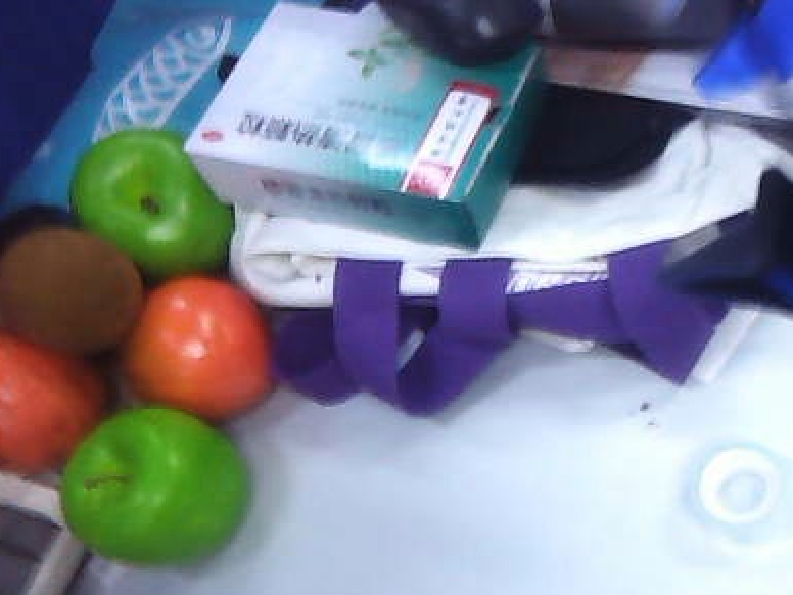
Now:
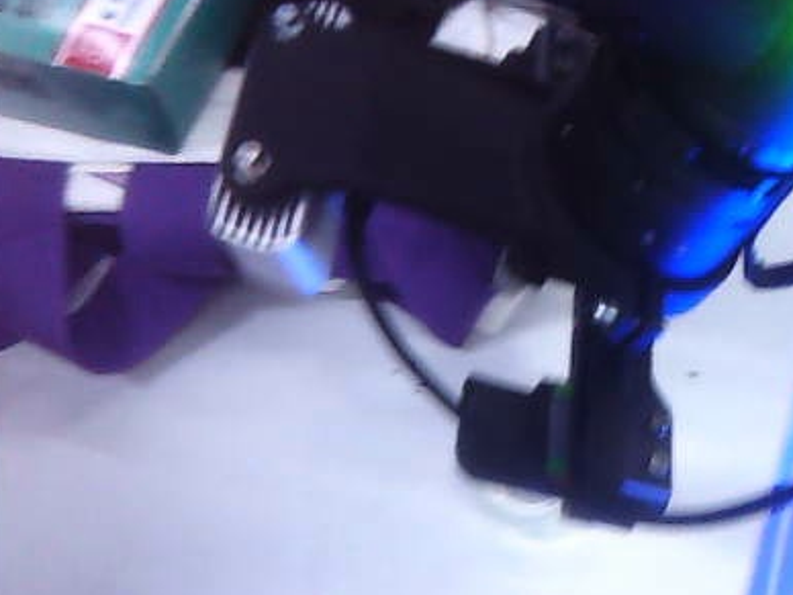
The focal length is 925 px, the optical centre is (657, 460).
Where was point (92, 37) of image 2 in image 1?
[425, 170]
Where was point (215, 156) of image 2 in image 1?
[507, 252]
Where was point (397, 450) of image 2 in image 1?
[632, 474]
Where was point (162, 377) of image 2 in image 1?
[456, 420]
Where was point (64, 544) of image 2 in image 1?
[386, 546]
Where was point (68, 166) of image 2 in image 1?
[401, 263]
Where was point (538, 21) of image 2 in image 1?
[746, 132]
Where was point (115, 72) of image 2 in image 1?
[441, 194]
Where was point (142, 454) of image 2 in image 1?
[442, 479]
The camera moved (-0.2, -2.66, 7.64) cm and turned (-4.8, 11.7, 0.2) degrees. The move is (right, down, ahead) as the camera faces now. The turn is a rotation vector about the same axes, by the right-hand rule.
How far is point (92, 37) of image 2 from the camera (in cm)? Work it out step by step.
Match in image 1: (425, 170)
Lens distortion: small
With the camera's turn undone = (425, 170) rotated by (4.8, -11.7, -0.2) degrees = (197, 56)
Disparity in x = 197 - 92 = 105 px
Pixels from centre = 197 - 657 = -460 px
Depth = (focal length * move right - pixels from centre * move ahead) / disparity = (925 * (-0.2) - (-460) * 7.64) / 105 = (-185 - (-3514.4)) / 105 = 3329.4 / 105 = 31.7 cm
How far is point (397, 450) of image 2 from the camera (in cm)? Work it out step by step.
Match in image 1: (632, 474)
Lens distortion: small
With the camera's turn undone = (632, 474) rotated by (4.8, -11.7, -0.2) degrees = (439, 396)
Disparity in y = 396 - 450 = -54 px
Pixels from centre = 396 - 460 = -64 px
Depth = (focal length * move down - pixels from centre * move ahead) / disparity = (925 * (-2.66) - (-64) * 7.64) / (-54) = (-2460.5 - (-488.96)) / (-54) = -1971.54 / (-54) = 36.5 cm
